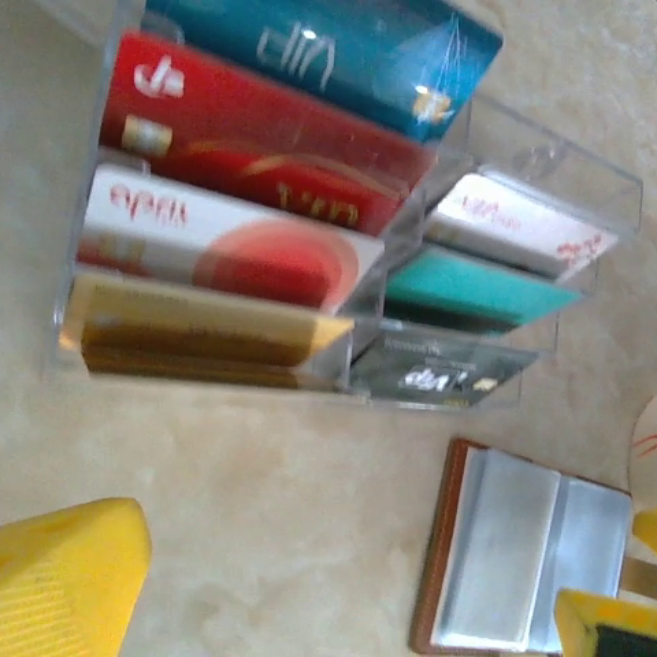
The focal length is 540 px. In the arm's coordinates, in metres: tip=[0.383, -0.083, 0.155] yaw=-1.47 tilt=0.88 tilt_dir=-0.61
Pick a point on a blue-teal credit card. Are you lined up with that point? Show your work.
Blue-teal credit card: pixel (400, 62)
Going straight down, the gripper lands at: (185, 470)
Gap right in the image ≈ 0.019 m
Gap up in the image ≈ 0.119 m
Image right, in the arm's axes = (cos(yaw), sin(yaw)) = (cos(-1.47), sin(-1.47)) = (0.101, -0.995)
Image up, in the arm's axes = (-sin(yaw), cos(yaw)) = (0.995, 0.101)
Move = gap right × image right + gap up × image up = 0.019 × (0.101, -0.995) + 0.119 × (0.995, 0.101) = (0.120, -0.007) m
New position = tip + move = (0.383, -0.083) + (0.120, -0.007) = (0.503, -0.090) m
Distance to move = √(0.120² + (-0.007)²) = 0.120 m
Lined up (within 0.02 m)? 0.120 ≥ 0.02, so no
